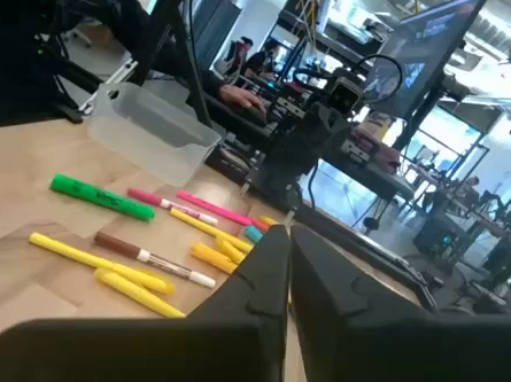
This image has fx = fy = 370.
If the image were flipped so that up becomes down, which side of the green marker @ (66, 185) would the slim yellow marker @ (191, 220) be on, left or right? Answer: right
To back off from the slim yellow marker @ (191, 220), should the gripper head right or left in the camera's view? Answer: right
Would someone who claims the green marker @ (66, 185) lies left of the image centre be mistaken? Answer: no
